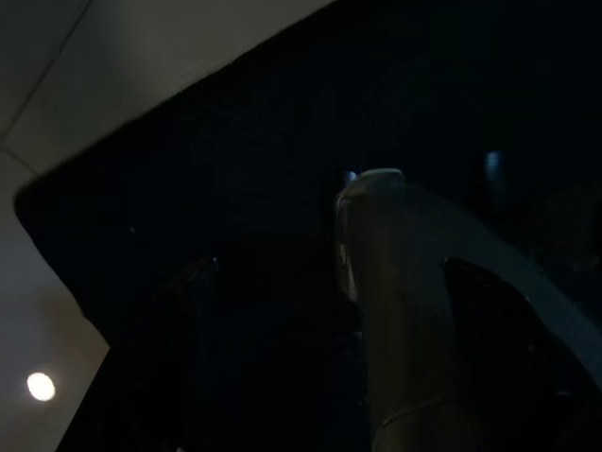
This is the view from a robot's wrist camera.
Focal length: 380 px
Prompt: Estimate how far from the lens pixel (217, 99) is. A rough figure will do.
Response: About 59 cm.

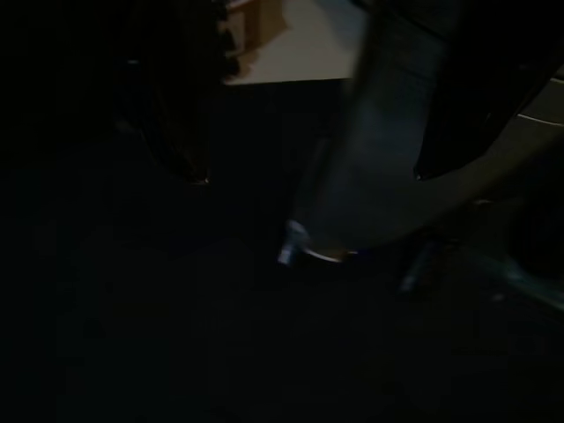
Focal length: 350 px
Prompt: Estimate how far from the lens pixel (173, 131) is. A rough figure will do.
Response: About 9 cm.

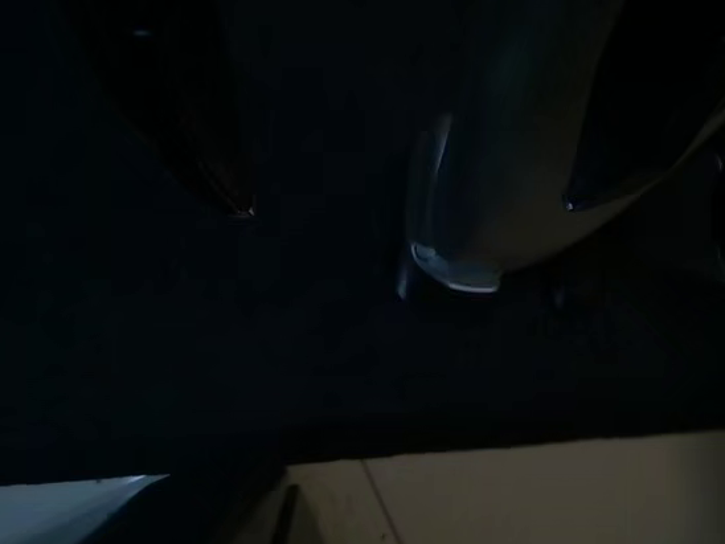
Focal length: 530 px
Prompt: Estimate how far from the lens pixel (598, 336) is. A rough figure will do.
Response: About 63 cm.

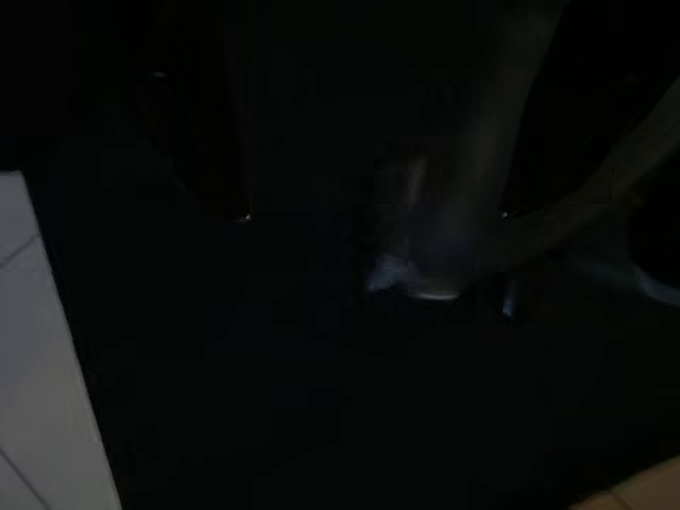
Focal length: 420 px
Prompt: Estimate how far from the lens pixel (27, 278) is. A rough figure will do.
Response: About 66 cm.

